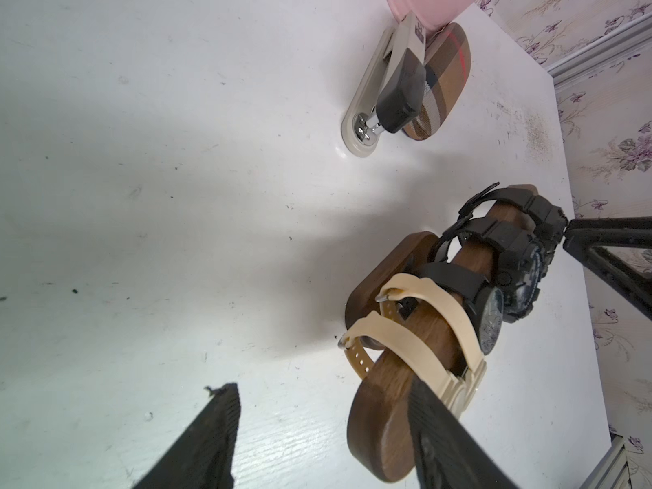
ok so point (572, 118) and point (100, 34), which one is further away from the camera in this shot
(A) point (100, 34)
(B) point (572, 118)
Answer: (B)
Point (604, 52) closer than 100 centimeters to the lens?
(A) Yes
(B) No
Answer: (A)
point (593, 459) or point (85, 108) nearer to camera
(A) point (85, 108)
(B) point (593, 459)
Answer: (A)
